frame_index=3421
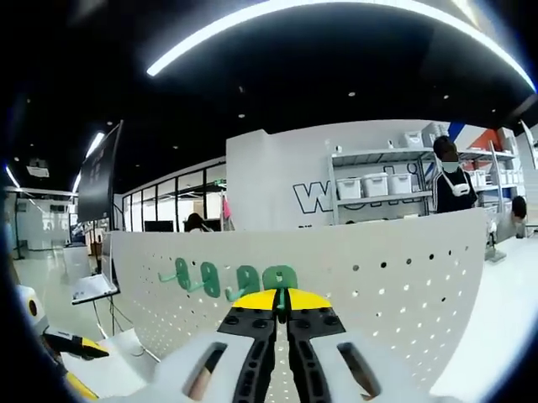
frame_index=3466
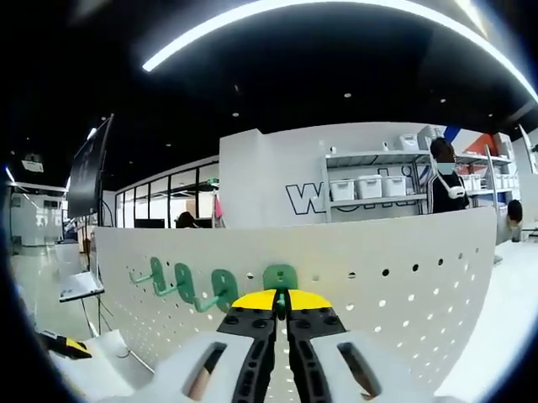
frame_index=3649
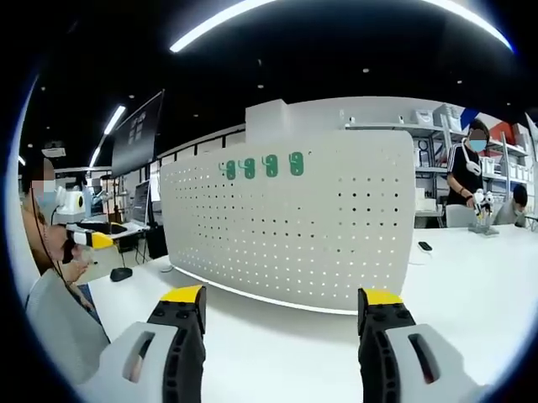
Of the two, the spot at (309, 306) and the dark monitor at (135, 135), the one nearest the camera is the spot at (309, 306).
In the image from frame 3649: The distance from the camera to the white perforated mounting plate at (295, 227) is 1 ft.
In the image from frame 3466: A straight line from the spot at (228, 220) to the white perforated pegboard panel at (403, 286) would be 9 ft long.
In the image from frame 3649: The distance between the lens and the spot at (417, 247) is 2 ft.
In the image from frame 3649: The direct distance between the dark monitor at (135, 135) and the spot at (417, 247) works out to 5 ft.
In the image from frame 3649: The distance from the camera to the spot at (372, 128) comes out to 6 ft.
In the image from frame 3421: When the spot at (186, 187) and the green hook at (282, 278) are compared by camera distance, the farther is the spot at (186, 187).
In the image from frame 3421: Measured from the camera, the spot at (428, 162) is 7 ft away.
